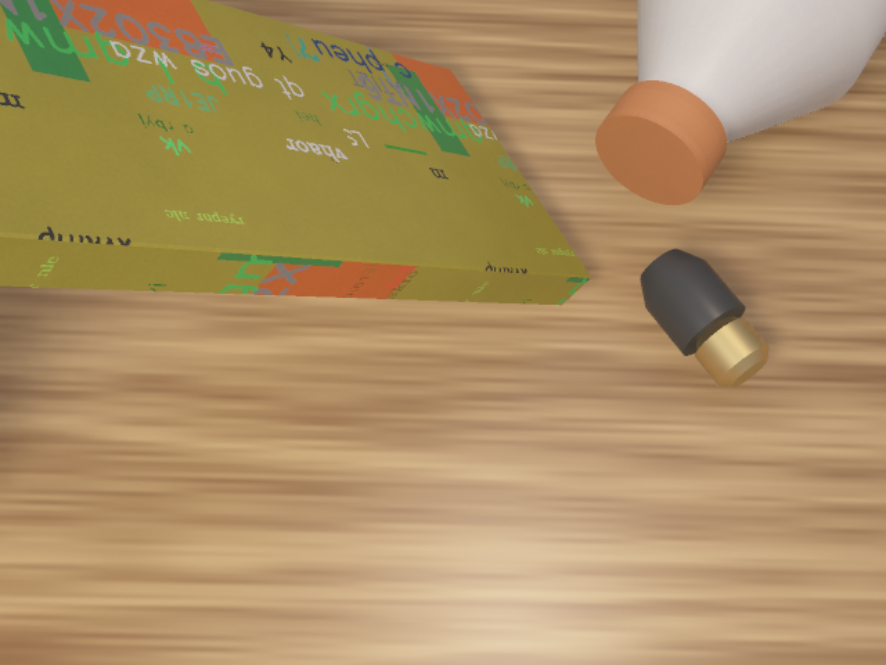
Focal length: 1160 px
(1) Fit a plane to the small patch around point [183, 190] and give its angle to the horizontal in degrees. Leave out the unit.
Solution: 43
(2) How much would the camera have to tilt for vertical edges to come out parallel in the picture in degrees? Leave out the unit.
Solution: 63
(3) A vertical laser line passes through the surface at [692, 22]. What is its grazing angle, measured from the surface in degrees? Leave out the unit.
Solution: 53
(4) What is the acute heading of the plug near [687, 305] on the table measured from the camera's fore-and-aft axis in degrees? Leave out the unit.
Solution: 37
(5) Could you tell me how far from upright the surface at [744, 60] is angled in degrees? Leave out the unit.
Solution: 52
